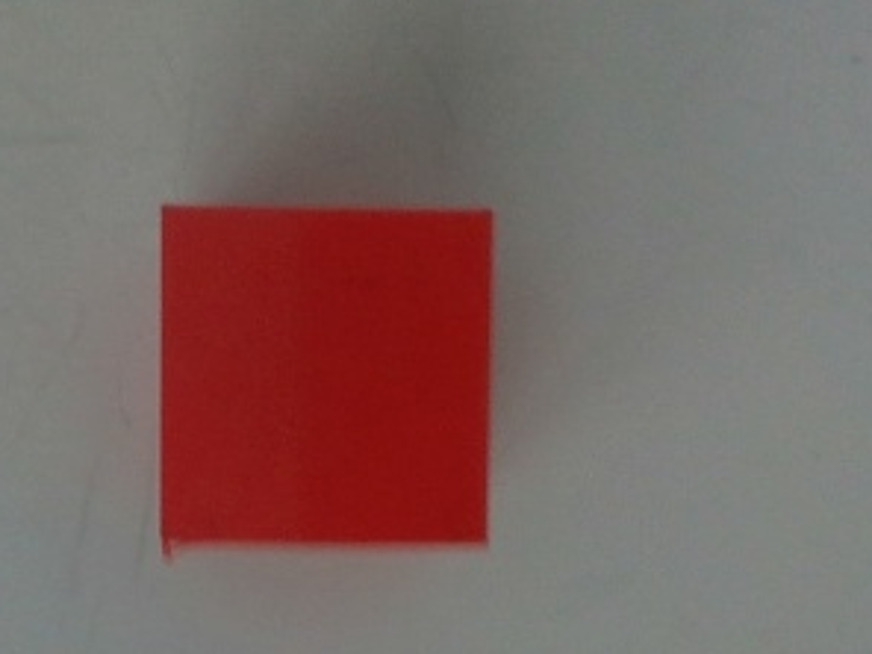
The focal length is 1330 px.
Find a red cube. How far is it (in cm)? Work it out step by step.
Position in the image: (322, 378)
Opposite edges: (327, 207), (327, 546)
Size in pixels = 546 - 207 = 339 px
Actual size ~ 4.9 cm
Distance = focal length * actual size / size in pixels = 1330 * 4.9 / 339 = 19.2 cm
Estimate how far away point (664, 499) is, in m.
0.251
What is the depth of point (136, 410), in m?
0.246
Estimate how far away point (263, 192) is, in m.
0.244
